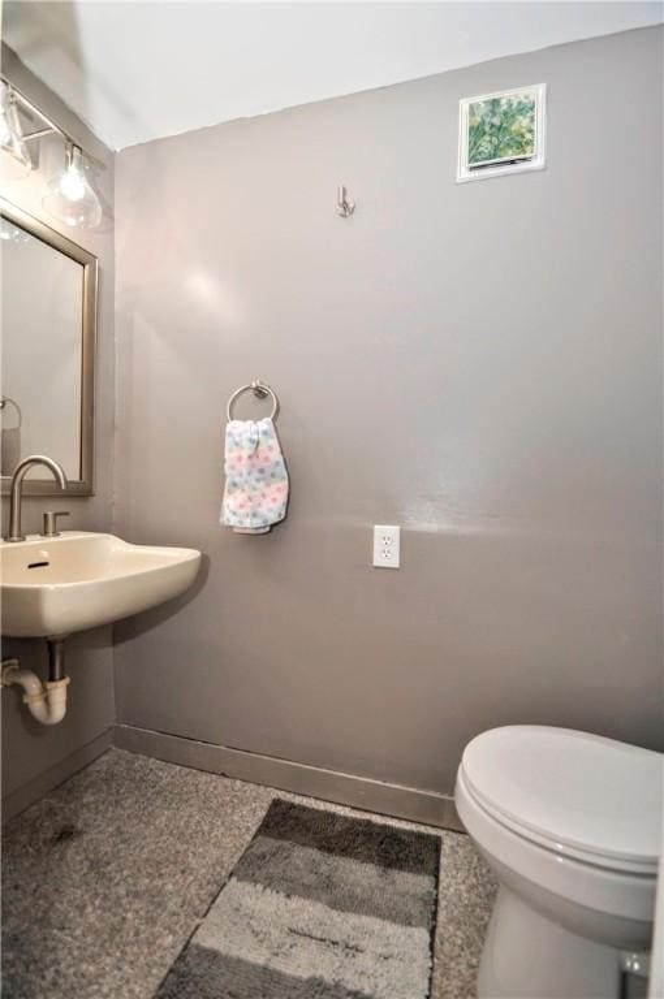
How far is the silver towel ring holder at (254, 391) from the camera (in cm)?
139.6
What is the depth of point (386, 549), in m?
1.300
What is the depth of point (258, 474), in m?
1.326
